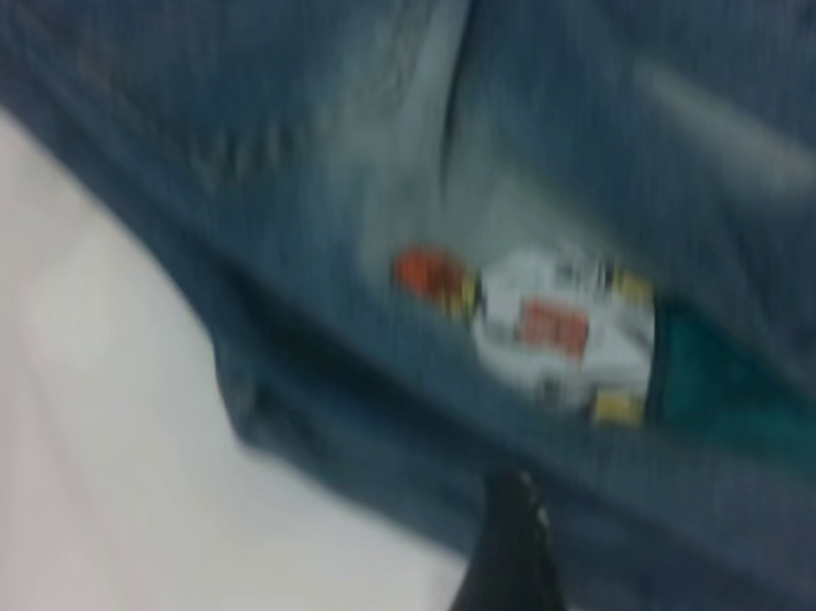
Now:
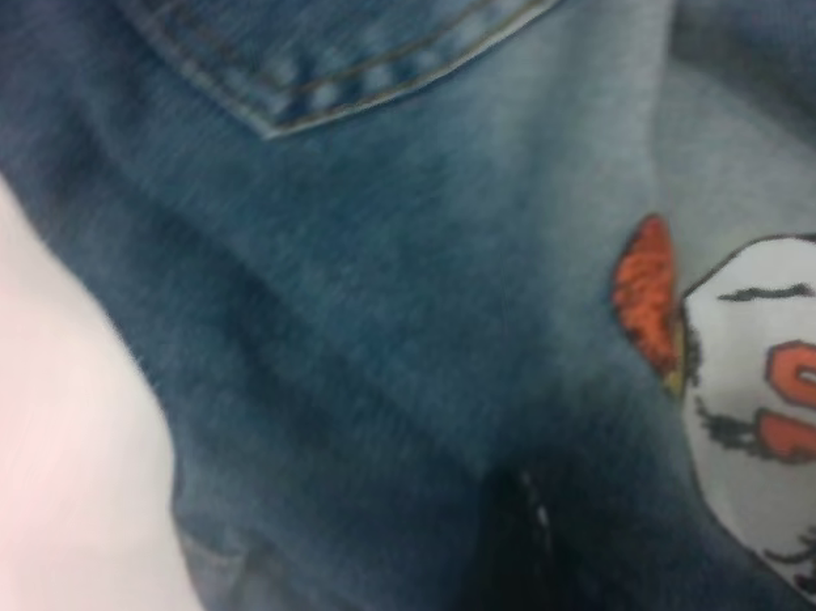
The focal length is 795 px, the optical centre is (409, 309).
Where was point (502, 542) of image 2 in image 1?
on the gripper
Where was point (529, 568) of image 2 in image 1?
on the gripper
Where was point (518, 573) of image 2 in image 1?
on the gripper
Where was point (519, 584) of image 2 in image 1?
on the gripper
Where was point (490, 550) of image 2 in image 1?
on the gripper
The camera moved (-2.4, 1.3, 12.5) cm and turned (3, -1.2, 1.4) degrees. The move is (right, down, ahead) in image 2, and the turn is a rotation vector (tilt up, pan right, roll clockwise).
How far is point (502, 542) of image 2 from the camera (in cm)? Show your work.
Match in image 1: it moves with the camera, so can't triangulate
Estimated depth ~ 10.0 cm
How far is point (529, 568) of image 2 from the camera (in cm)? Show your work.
Match in image 1: it moves with the camera, so can't triangulate
Estimated depth ~ 9.4 cm
